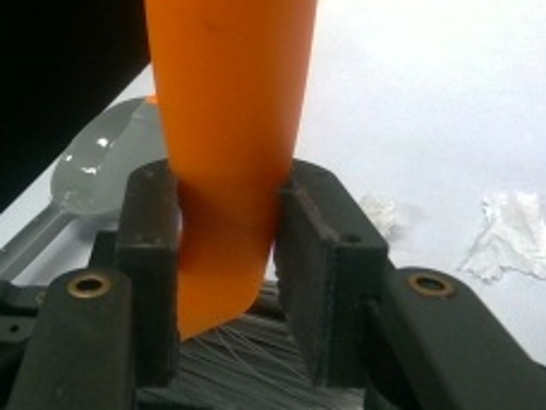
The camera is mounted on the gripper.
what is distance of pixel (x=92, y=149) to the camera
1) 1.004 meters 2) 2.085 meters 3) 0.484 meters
3
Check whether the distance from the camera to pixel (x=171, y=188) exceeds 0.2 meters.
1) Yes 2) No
2
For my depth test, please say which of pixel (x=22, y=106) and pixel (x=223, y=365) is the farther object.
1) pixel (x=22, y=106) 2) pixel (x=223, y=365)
1
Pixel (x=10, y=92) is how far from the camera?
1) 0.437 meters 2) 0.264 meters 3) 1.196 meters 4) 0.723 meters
4
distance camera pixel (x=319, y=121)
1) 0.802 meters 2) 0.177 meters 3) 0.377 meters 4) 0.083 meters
3
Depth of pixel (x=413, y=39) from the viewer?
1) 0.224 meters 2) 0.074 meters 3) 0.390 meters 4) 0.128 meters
3
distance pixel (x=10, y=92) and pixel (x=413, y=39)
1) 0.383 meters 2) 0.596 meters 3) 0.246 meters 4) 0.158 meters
2
